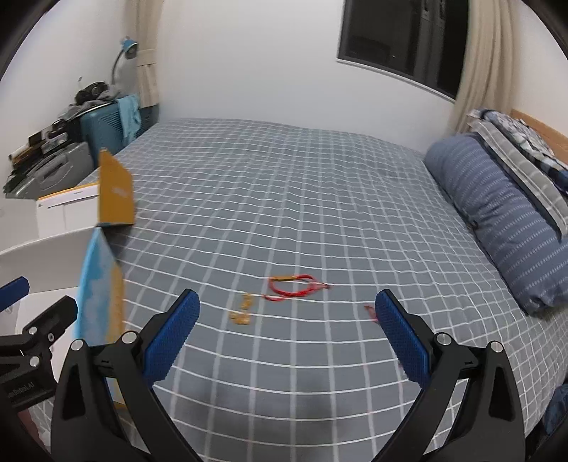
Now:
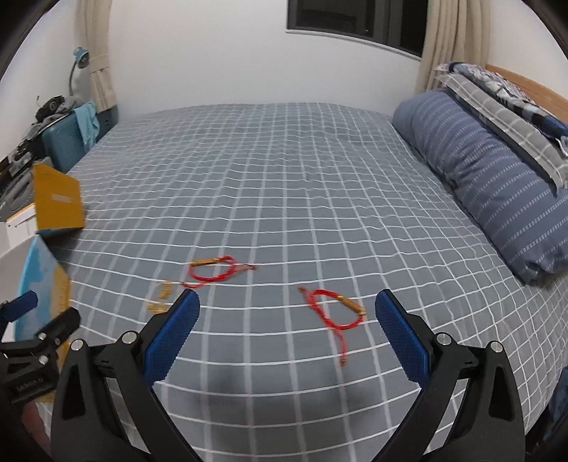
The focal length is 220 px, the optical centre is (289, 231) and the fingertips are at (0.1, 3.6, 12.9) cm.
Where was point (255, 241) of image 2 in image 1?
[324, 263]
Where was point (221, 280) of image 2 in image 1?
[301, 296]
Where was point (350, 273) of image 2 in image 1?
[401, 297]
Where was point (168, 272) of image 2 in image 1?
[247, 284]
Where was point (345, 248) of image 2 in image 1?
[395, 276]
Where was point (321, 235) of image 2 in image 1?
[376, 263]
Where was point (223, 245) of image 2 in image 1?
[297, 264]
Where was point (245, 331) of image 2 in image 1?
[327, 340]
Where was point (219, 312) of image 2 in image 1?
[303, 323]
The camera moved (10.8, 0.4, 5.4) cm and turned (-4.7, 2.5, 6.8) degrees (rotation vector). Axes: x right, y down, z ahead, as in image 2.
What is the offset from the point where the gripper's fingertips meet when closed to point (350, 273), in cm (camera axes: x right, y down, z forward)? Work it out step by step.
Match in image 1: (401, 297)
Lens distortion: too large to triangulate
Depth by eye ~ 30.7 cm
Right of the camera ~ 8.9 cm
Down from the camera ~ 6.2 cm
Offset = (right, down, depth) - fingertips = (8.9, 6.2, 30.7) - (0.1, 3.6, 12.9) = (8.8, 2.6, 17.8) cm
Between the fingers? no
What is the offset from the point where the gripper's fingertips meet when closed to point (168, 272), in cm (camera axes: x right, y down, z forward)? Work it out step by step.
Match in image 1: (247, 284)
Lens distortion: too large to triangulate
Depth by eye ~ 28.7 cm
Right of the camera ~ -18.1 cm
Down from the camera ~ 6.1 cm
Offset = (right, down, depth) - fingertips = (-18.1, 6.1, 28.7) - (0.1, 3.6, 12.9) = (-18.2, 2.5, 15.8) cm
Between the fingers? no
